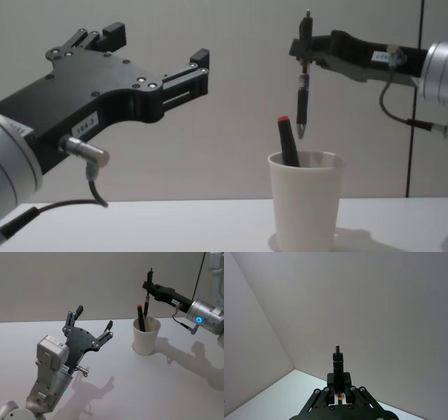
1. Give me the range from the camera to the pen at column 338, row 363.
Approx. 0.155 m.
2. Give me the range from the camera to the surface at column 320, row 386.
Approx. 0.600 m.
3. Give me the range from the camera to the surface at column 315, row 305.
Approx. 0.405 m.
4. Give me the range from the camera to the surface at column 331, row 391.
Approx. 0.149 m.
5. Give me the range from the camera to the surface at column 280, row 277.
Approx. 0.470 m.
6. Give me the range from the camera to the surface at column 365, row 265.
Approx. 0.239 m.
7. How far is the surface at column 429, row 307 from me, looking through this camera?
Approx. 0.201 m.
